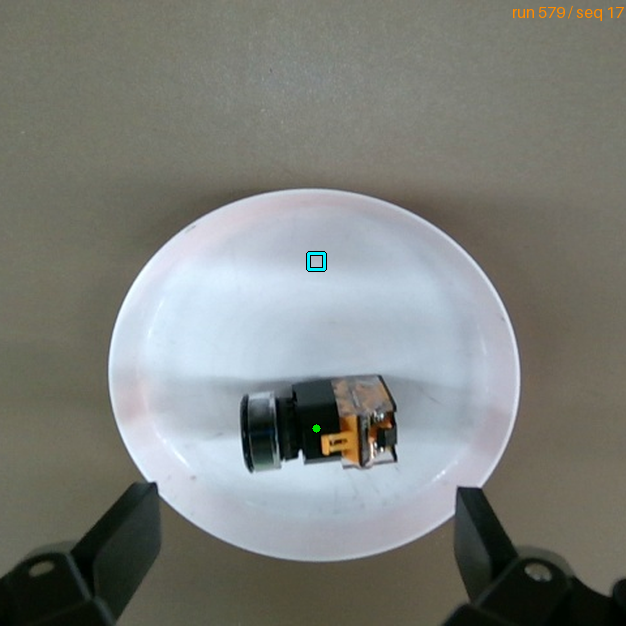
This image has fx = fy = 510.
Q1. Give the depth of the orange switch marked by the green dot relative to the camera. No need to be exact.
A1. Approx. 21 cm.

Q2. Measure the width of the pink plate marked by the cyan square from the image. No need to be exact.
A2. Approx. 18 cm.

